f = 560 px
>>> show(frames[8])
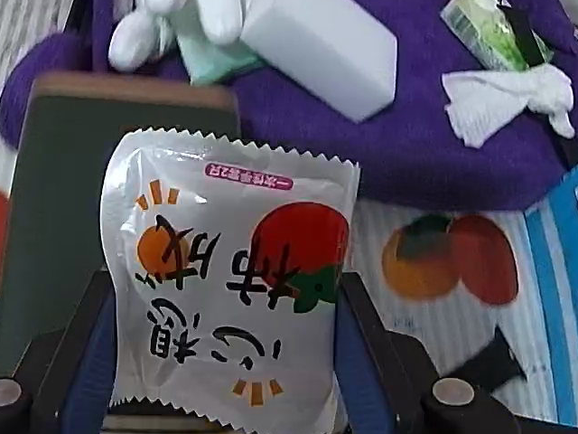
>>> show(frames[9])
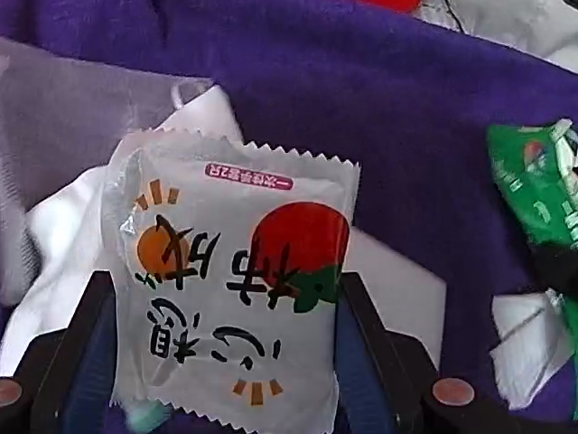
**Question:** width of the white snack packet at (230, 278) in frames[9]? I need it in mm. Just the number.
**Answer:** 48

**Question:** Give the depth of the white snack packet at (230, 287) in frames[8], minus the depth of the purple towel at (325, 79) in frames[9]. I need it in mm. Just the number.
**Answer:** -142

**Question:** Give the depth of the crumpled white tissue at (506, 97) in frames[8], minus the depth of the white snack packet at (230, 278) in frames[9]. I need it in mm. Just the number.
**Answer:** 197

